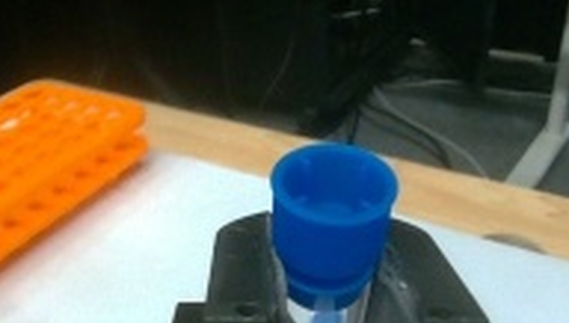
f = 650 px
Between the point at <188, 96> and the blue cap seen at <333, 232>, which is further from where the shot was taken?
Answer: point at <188, 96>
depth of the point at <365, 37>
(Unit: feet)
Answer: 6.5
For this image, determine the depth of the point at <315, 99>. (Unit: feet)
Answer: 5.7
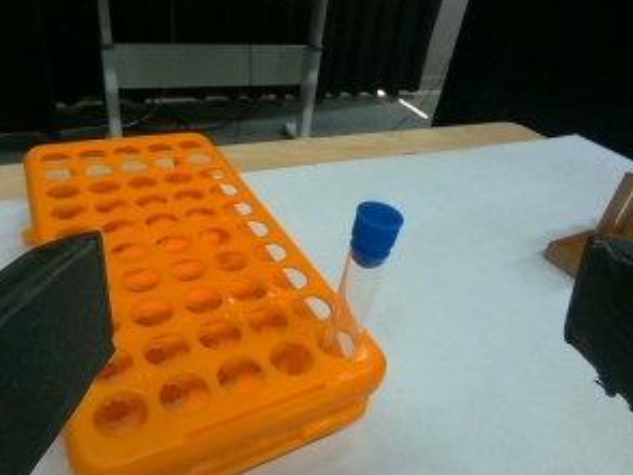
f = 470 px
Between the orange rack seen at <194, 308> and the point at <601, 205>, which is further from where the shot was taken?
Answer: point at <601, 205>
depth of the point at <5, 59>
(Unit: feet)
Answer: 4.5
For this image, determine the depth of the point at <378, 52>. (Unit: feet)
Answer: 8.0
